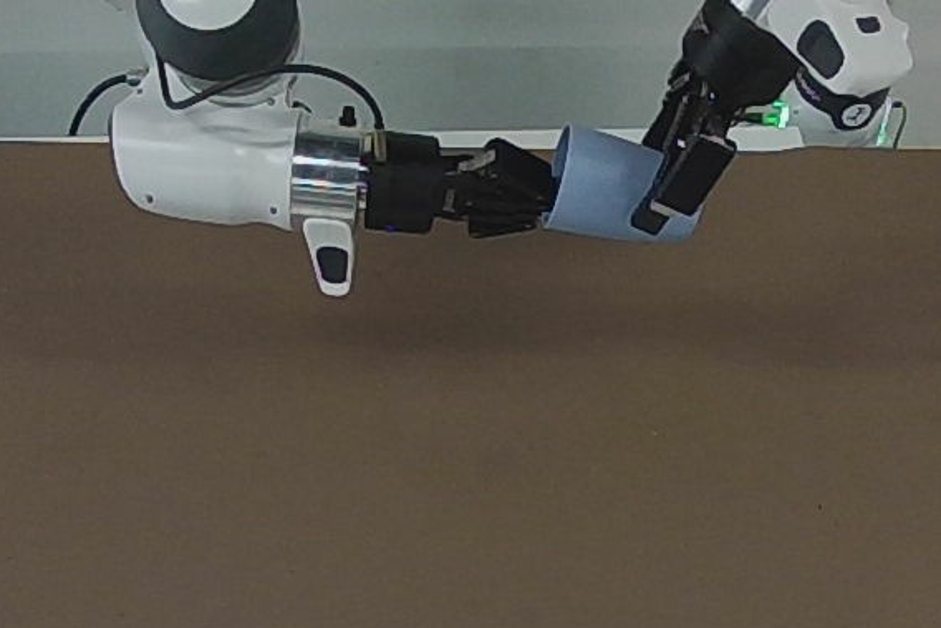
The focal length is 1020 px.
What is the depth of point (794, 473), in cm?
99.3
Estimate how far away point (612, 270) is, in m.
1.136
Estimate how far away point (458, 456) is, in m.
0.995
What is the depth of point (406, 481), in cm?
97.7
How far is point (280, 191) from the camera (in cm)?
72.0
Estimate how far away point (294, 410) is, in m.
1.022
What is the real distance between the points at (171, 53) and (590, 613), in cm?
57.3
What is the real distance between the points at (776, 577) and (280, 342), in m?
0.548
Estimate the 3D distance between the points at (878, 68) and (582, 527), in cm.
51.7
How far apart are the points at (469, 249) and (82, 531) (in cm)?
49.4
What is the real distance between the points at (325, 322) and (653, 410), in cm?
35.8
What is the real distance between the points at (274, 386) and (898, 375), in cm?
64.2
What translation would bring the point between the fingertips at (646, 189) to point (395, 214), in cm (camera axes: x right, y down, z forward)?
-18.5, 2.0, -1.0
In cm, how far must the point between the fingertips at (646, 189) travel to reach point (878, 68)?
20.8
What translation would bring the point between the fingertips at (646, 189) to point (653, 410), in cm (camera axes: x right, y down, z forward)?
4.4, 18.0, 27.9
